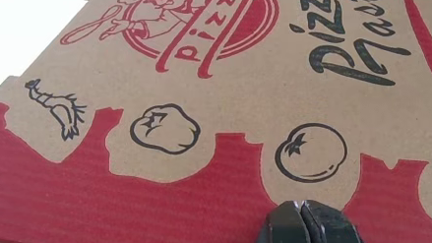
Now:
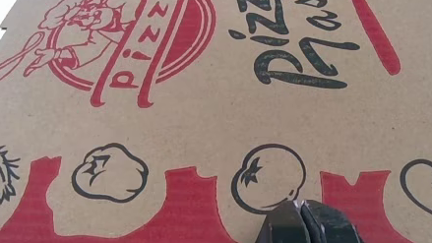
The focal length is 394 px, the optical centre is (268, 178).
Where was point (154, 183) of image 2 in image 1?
[204, 142]
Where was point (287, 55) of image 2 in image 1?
[341, 51]
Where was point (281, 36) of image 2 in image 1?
[338, 35]
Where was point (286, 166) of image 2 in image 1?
[329, 144]
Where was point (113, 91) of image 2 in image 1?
[177, 62]
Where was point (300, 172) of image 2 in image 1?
[342, 151]
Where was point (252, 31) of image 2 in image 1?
[311, 28]
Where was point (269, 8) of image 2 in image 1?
[329, 10]
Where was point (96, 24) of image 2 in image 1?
[169, 4]
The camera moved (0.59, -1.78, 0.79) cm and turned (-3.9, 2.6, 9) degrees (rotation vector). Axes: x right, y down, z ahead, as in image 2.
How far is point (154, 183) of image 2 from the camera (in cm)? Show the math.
Match in image 1: (204, 142)
Lens distortion: small
With the camera's turn undone = (204, 142) rotated by (3.9, -2.6, -9) degrees = (178, 127)
Parallax in y = 127 - 183 = -56 px
Pixels from centre = 127 - 178 = -51 px
Depth = (focal length * move down - pixels from centre * move ahead) / parallax = (394 * (-1.78) - (-51) * 0.79) / (-56) = (-701.32 - (-40.29)) / (-56) = -661.03 / (-56) = 11.8 cm
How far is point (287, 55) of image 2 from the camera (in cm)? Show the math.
Match in image 1: (341, 51)
Lens distortion: small
With the camera's turn undone = (341, 51) rotated by (3.9, -2.6, -9) degrees = (301, 13)
Parallax in y = 13 - 55 = -42 px
Pixels from centre = 13 - 178 = -165 px
Depth = (focal length * move down - pixels from centre * move ahead) / parallax = (394 * (-1.78) - (-165) * 0.79) / (-42) = (-701.32 - (-130.35)) / (-42) = -570.97 / (-42) = 13.6 cm
